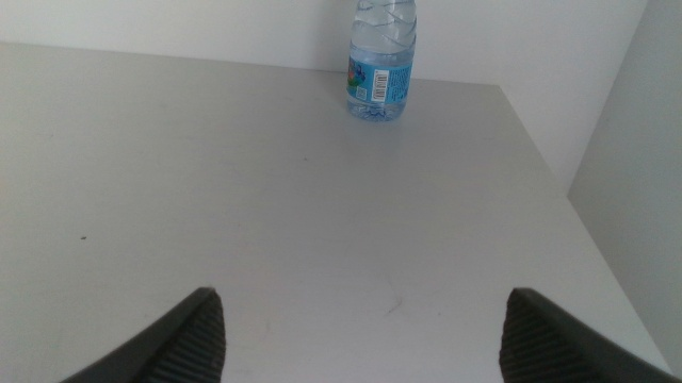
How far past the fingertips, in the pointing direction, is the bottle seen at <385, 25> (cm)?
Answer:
Approx. 39.3 cm.
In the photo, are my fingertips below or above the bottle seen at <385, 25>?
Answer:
Below.
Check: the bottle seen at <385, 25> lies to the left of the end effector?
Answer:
No.
